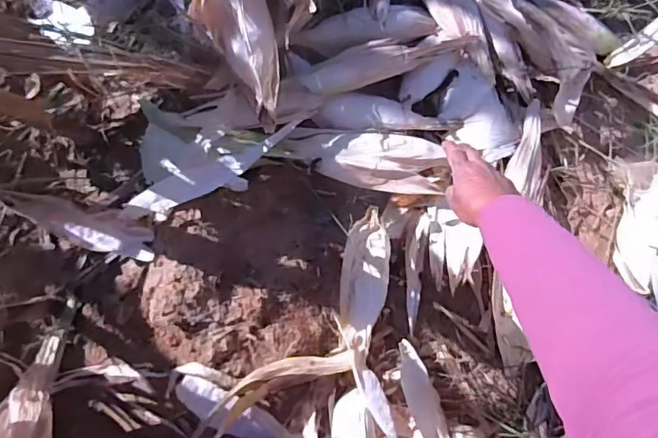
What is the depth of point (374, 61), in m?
0.639
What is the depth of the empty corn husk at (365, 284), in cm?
66.7
